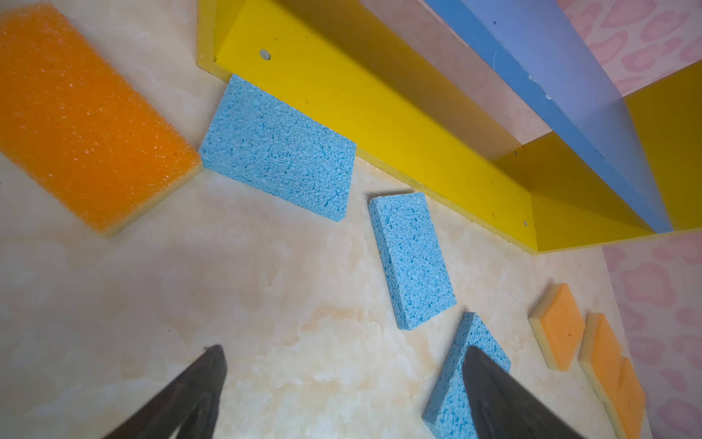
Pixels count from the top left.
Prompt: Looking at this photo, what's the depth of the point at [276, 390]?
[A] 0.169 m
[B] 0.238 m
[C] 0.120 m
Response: A

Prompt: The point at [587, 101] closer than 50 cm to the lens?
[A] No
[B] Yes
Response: B

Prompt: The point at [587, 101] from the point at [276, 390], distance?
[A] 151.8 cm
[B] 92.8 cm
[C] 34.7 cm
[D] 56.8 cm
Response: C

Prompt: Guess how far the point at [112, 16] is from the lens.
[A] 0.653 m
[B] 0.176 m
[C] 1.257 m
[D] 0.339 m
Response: B

